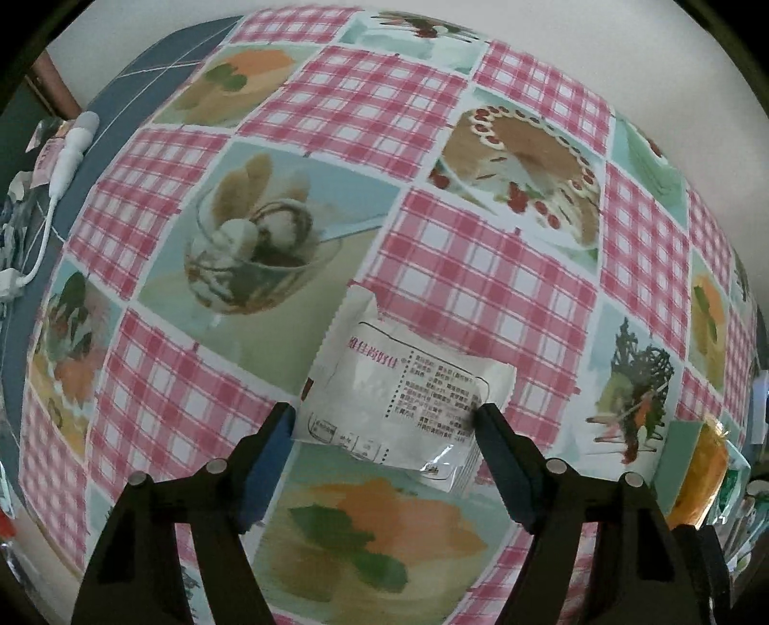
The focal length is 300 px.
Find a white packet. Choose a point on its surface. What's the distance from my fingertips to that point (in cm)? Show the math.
Where the fingertips would meet: at (382, 407), depth ≈ 13.1 cm
White packet: at (396, 398), depth ≈ 12.0 cm
Forward = object depth − fingertip depth = 12.0 − 13.1 = -1.1 cm
Right of the fingertips ≈ 0.6 cm
Down from the fingertips ≈ -0.7 cm
Straight-line distance = √(forward² + right² + down²) = √((-1.1)² + 0.6² + (-0.7)²) = 1.4 cm
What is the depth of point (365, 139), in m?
0.146
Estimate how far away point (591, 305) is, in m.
0.139
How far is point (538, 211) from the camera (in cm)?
14.5
